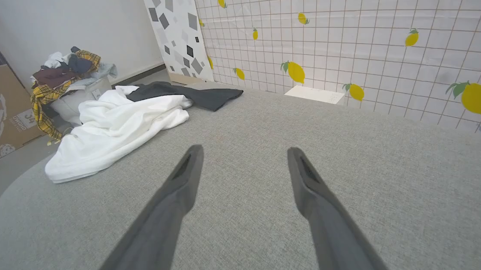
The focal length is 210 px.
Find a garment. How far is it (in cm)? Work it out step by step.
Position in the image: (120, 129)
Edges: (46, 163), (160, 95)
Apparent size = sqrt((160 - 46)^2 + (163 - 95)^2) = 133 px
Physical size: about 20.4 cm
Distance from the camera = focal length * physical size / apparent size = 210 * 20.4 / 133 = 32.2 cm
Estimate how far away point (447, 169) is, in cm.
21.7
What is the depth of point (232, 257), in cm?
18.0
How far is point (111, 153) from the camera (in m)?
0.32
